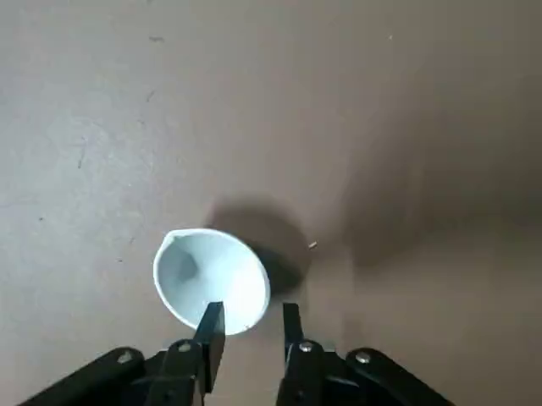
estimated depth of the spot at pixel x=476, y=271 (meters) = 0.166
the crucible seen at x=212, y=274 distance from viewpoint (meters) = 0.195
the spot at pixel x=312, y=391 range from camera (meters) = 0.080
the spot at pixel x=179, y=259 or the spot at pixel x=163, y=64 farther away = spot at pixel x=179, y=259
the spot at pixel x=195, y=70 or the spot at pixel x=46, y=295 farther away = spot at pixel x=46, y=295
